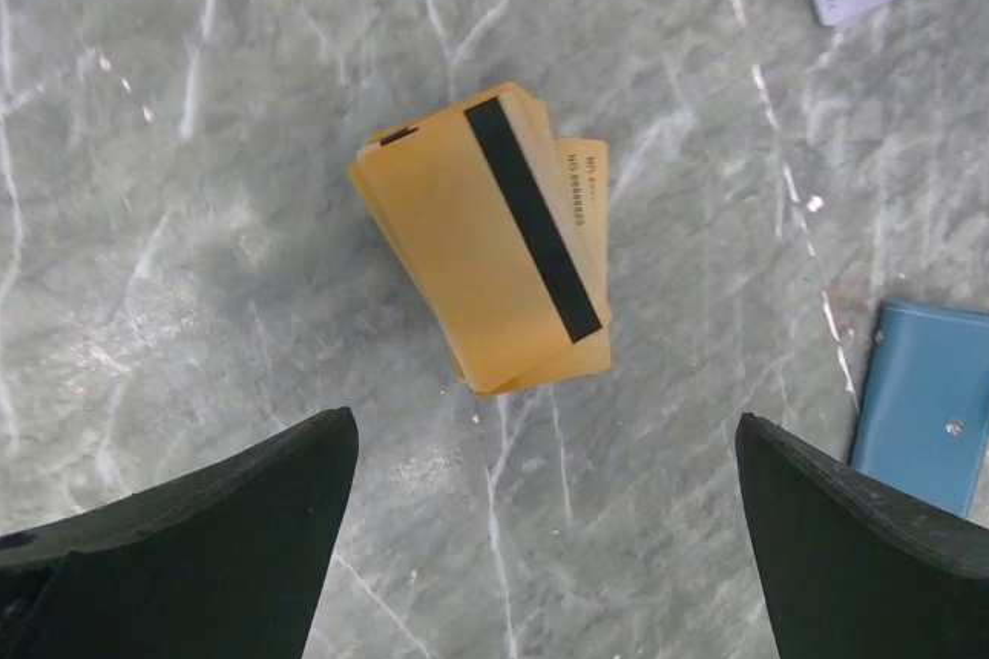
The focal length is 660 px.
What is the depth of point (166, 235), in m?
0.20
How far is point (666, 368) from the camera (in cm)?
26.5
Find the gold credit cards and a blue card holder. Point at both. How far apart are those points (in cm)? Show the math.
Gold credit cards: pixel (483, 239), depth: about 21.8 cm
Blue card holder: pixel (928, 409), depth: about 29.9 cm
Offset in the image plane: about 20.1 cm
Depth offset = 29.9 - 21.8 = 8.1 cm
Total distance = sqrt(offset in the image plane^2 + depth offset^2) = sqrt(20.1^2 + 8.1^2) = 21.7 cm
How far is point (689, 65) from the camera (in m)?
0.24
